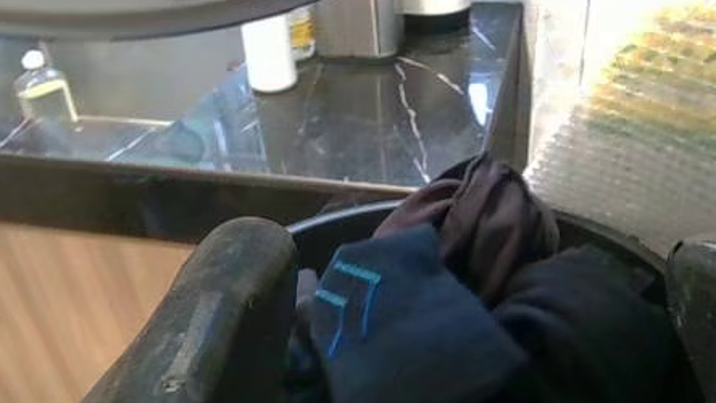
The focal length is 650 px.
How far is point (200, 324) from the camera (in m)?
0.067
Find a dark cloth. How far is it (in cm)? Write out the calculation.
Location: (495, 228)
Endpoints: (429, 184), (508, 277)
Span in the image = sqrt((508 - 429)^2 + (277 - 184)^2) = 122 px
Real span: about 6.6 cm
Distance = focal length * real span / span in the image = 650 * 6.6 / 122 = 35.2 cm
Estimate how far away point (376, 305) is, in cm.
26.7
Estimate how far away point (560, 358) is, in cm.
29.2
